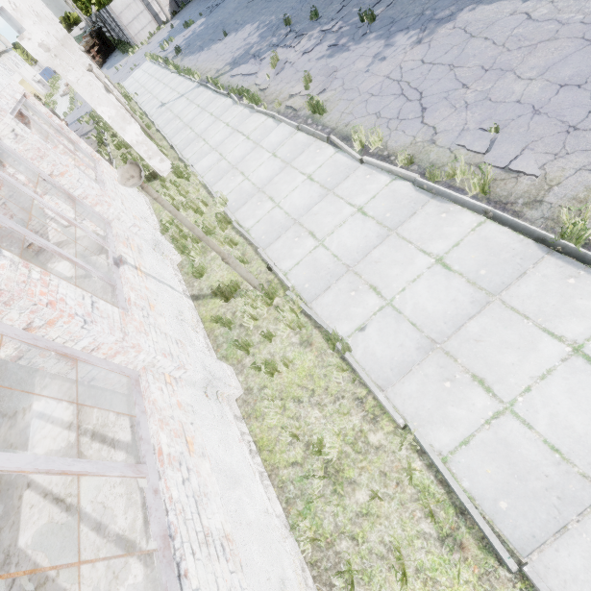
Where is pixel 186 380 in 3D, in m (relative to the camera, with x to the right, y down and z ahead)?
(-1.55, 1.21, 4.39)

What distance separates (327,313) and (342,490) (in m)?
2.56

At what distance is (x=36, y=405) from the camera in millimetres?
5818

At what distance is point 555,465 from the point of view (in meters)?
3.13

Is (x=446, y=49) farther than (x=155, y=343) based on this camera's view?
Yes

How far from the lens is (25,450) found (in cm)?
529

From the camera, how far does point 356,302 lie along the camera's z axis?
16.8 ft

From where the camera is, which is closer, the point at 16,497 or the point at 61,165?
the point at 16,497

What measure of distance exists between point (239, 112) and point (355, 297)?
968 cm

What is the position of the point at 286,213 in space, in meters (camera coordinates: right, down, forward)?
(-0.20, -1.90, 7.14)

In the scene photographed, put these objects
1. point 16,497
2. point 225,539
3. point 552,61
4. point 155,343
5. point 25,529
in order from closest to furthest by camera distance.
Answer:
1. point 225,539
2. point 155,343
3. point 25,529
4. point 16,497
5. point 552,61

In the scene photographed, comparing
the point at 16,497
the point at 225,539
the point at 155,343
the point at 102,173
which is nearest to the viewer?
the point at 225,539

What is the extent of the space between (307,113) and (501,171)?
591cm

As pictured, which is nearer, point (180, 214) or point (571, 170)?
point (180, 214)

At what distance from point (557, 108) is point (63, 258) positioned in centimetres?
818

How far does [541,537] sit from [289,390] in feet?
10.5

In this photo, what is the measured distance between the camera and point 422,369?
4.15 metres

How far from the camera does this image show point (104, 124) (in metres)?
20.0

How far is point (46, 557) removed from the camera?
3.97 meters

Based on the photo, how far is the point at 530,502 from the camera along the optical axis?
309cm

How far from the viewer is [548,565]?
284cm

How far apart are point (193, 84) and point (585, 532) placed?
20.2 metres

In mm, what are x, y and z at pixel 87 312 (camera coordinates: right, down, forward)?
(-2250, 187, 3317)
